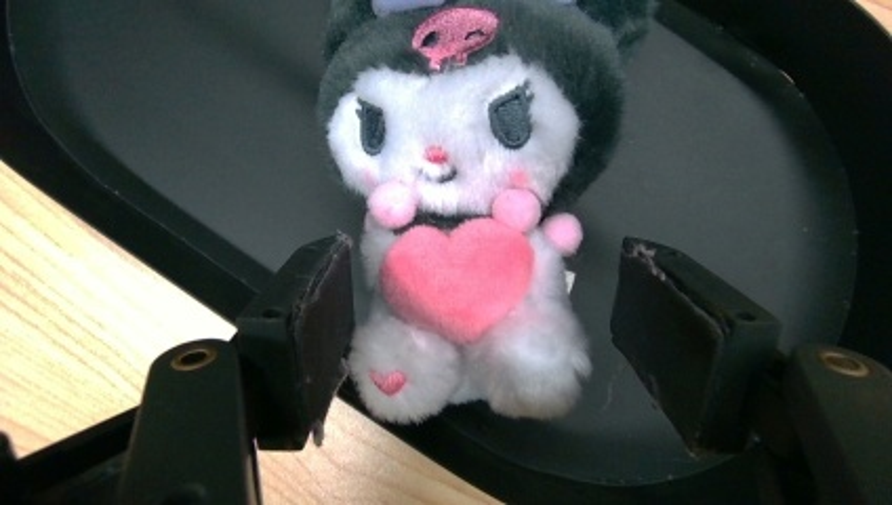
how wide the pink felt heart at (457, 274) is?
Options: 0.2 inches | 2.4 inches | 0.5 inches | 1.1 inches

1.1 inches

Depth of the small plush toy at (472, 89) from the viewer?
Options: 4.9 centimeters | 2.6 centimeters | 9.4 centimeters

9.4 centimeters

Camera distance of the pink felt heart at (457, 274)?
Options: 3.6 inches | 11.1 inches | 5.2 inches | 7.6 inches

3.6 inches

